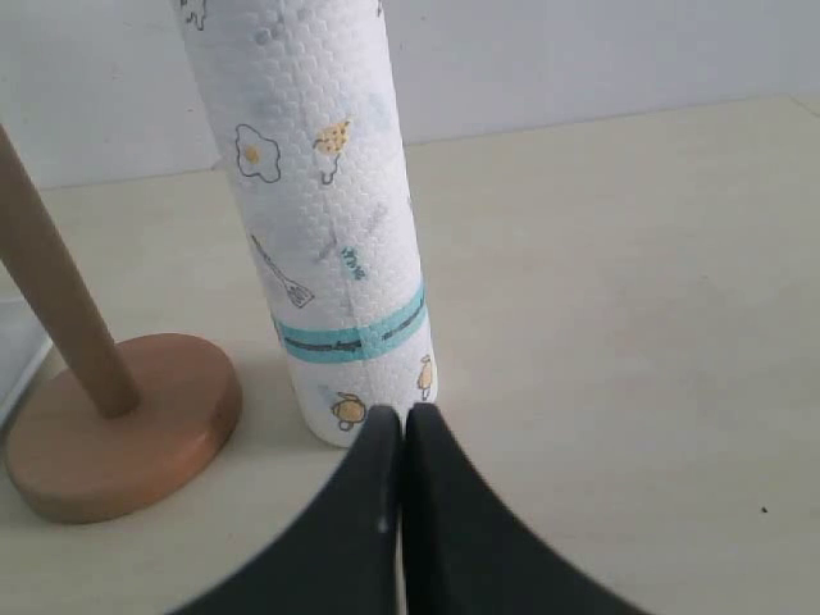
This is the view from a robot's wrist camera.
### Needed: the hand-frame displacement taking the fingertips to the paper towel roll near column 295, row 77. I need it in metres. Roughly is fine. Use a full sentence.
To touch the paper towel roll, the robot must shift its gripper 0.04 meters to the left, 0.06 meters up and 0.15 meters forward.

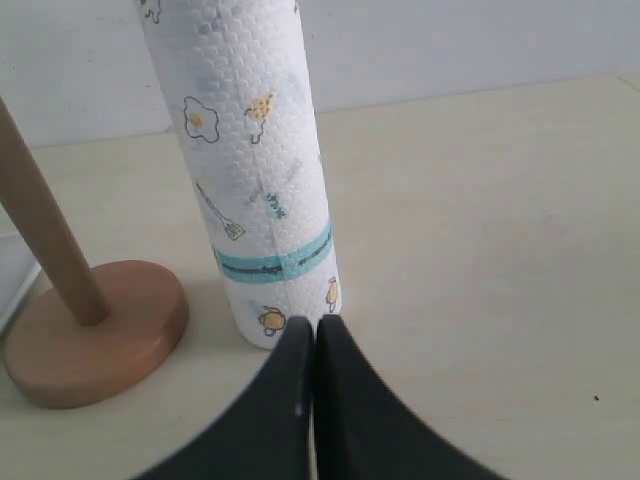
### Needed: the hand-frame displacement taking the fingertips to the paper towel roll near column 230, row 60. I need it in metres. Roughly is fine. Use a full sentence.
To touch the paper towel roll, the robot must shift its gripper 0.04 meters to the left, 0.06 meters up and 0.15 meters forward.

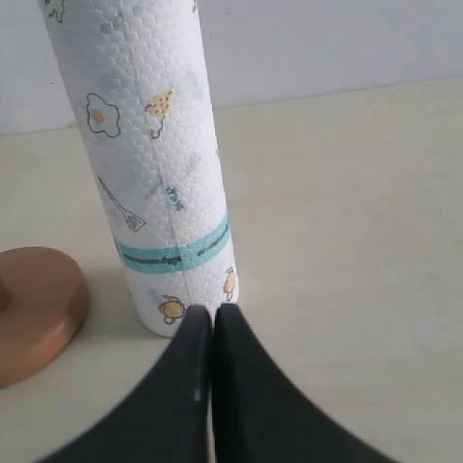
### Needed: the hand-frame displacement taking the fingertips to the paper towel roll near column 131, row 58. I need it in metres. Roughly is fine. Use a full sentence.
To touch the paper towel roll, the robot must shift its gripper 0.04 meters to the left, 0.06 meters up and 0.15 meters forward.

